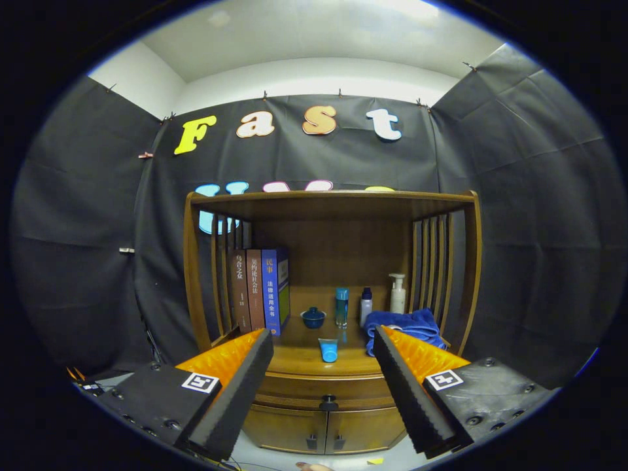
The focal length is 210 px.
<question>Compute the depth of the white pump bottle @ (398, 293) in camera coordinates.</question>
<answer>55.8cm</answer>
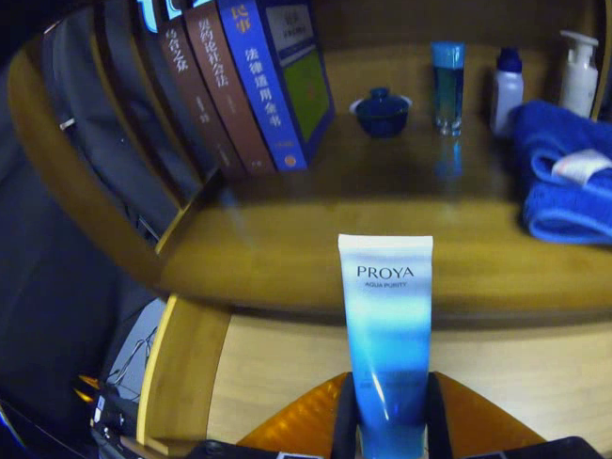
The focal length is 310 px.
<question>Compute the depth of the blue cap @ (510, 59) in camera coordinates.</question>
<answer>22.2cm</answer>
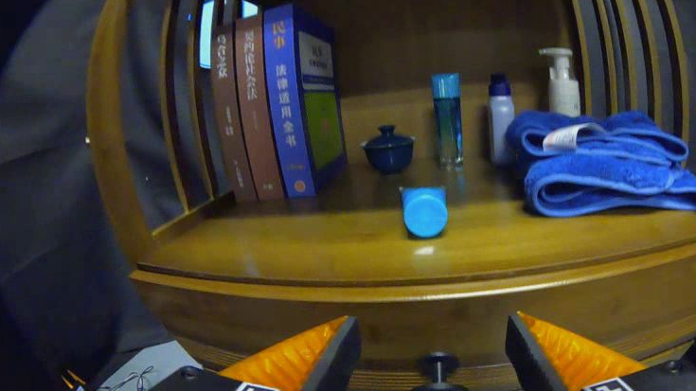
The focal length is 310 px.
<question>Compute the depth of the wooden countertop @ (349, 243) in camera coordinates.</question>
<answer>22.3cm</answer>
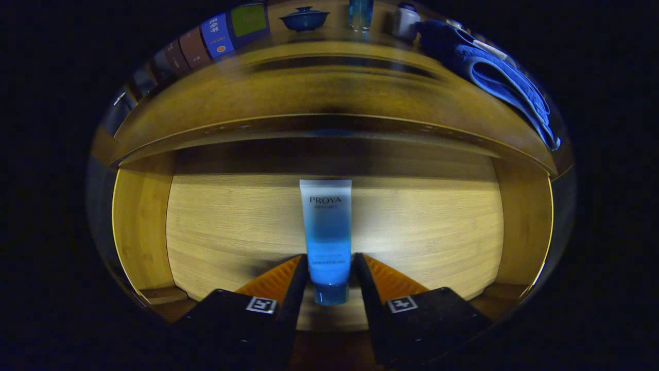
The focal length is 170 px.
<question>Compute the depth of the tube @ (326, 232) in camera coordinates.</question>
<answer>11.5cm</answer>
